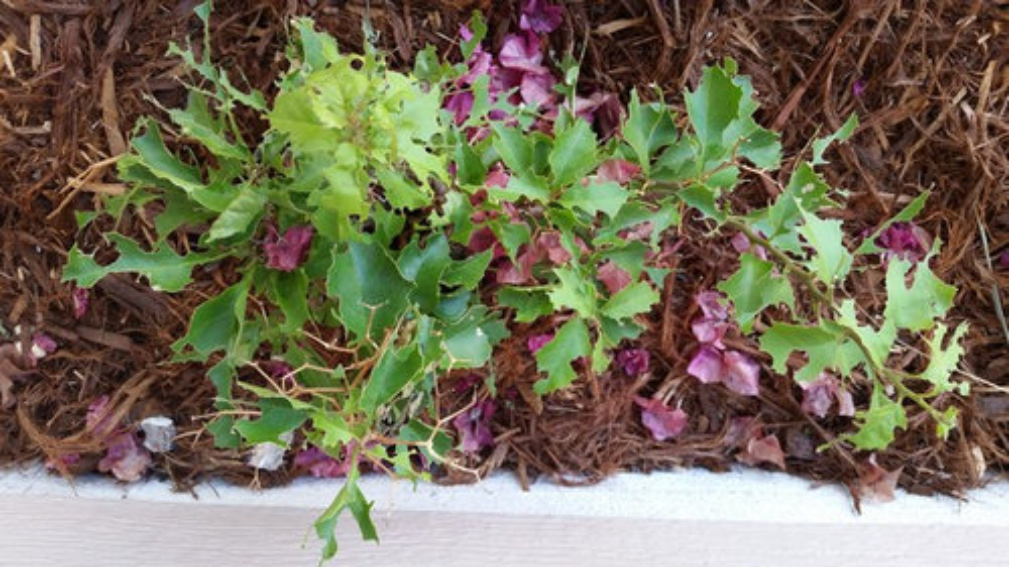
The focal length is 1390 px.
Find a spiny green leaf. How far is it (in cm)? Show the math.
Position in the image: (136, 263)
Edges: (65, 265), (218, 257)
Size in the image = sqrt((218 - 65)^2 + (265 - 257)^2) = 153 px
Physical size: about 8.2 cm
Depth = focal length * physical size / size in the image = 1390 * 8.2 / 153 = 74.5 cm
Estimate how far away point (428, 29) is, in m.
0.876
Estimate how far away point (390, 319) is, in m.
0.699
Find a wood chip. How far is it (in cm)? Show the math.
Position in the image: (111, 114)
Edges: (105, 69), (116, 154)
Size in the image = sqrt((116 - 105)^2 + (154 - 69)^2) = 86 px
Physical size: about 5.4 cm
Depth = focal length * physical size / size in the image = 1390 * 5.4 / 86 = 87.3 cm
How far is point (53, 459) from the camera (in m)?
0.916
